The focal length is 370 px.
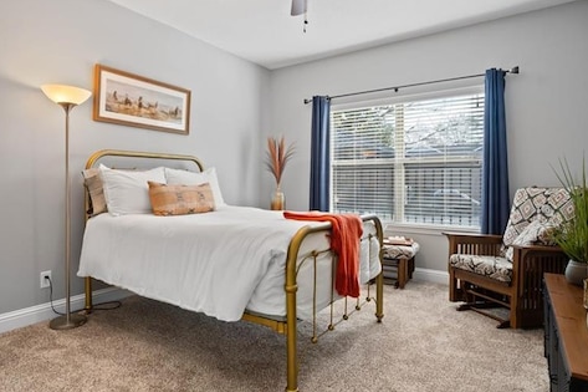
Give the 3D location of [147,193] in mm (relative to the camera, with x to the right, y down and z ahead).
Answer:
(-1233, -22, 2957)

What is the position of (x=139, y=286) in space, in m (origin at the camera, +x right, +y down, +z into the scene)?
(-1.02, 0.60, 2.34)

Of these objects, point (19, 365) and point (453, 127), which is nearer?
point (19, 365)

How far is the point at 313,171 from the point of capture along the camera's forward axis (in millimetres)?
4737

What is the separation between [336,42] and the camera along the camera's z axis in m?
4.27

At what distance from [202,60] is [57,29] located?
1601 mm

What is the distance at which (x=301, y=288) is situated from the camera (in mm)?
1931

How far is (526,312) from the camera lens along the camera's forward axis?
291 cm

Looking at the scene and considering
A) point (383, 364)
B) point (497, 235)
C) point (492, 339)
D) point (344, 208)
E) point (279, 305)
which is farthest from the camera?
point (344, 208)

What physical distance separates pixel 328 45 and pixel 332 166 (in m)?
1.49

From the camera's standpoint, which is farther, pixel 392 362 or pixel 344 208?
pixel 344 208

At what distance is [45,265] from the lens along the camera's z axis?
8.99 feet

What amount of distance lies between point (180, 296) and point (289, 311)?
0.71 m

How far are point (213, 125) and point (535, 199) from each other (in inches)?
129

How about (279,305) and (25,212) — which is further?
(25,212)

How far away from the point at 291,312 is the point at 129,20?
309 cm

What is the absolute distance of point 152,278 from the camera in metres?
2.26

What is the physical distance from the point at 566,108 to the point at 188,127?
3.60 m

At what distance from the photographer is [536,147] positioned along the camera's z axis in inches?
144

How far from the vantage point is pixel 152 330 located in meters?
2.60

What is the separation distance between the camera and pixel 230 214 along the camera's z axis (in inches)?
119

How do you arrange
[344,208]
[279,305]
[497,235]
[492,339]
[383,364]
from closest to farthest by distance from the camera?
1. [279,305]
2. [383,364]
3. [492,339]
4. [497,235]
5. [344,208]

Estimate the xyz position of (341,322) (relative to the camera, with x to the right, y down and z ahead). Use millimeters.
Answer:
(343, 958, 2867)
